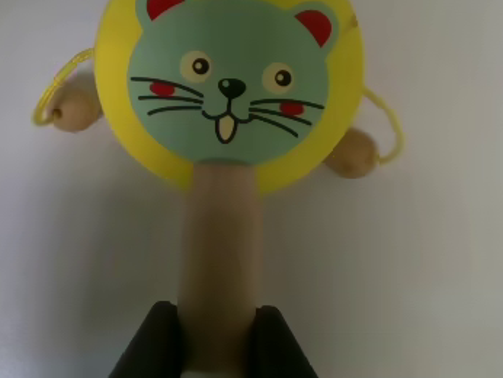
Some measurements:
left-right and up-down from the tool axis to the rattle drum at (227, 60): 2 mm to the right / 51 mm up
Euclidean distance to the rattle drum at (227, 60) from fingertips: 52 mm
